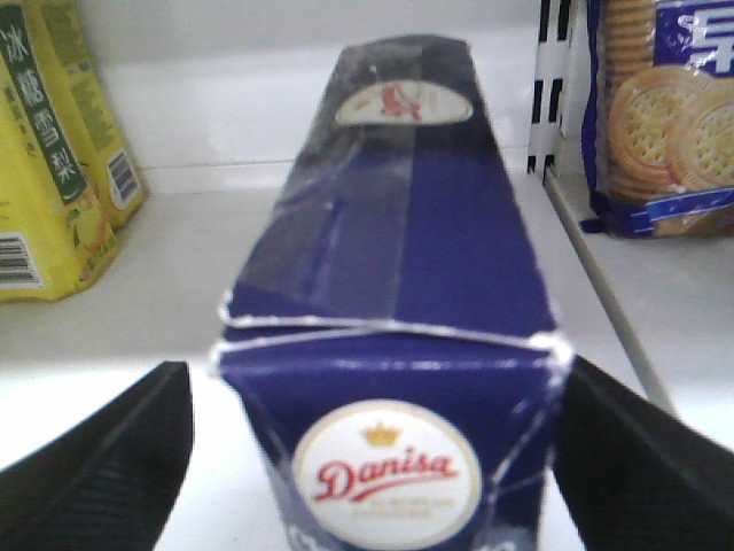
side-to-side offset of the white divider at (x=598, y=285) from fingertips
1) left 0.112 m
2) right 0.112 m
2
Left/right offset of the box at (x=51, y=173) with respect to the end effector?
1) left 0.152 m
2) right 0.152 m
1
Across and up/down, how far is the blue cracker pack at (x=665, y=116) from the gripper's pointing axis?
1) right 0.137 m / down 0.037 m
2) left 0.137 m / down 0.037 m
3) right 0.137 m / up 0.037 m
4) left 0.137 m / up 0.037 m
3
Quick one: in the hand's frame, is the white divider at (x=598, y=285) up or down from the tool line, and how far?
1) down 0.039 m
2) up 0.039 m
1
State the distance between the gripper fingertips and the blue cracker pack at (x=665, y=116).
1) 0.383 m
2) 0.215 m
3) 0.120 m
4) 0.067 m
2
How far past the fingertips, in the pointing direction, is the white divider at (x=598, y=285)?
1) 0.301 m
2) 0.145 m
2
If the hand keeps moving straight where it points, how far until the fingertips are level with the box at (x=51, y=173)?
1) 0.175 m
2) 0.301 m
1
